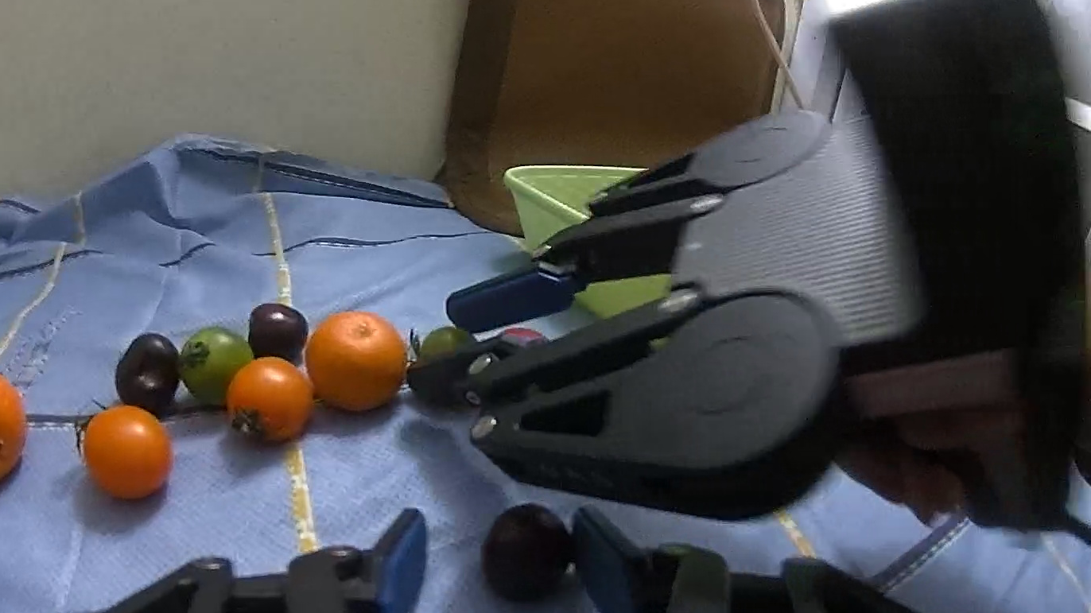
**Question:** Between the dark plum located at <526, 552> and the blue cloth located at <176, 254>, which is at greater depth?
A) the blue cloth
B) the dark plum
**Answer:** A)

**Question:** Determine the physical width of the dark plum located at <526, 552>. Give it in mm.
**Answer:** 23 millimeters

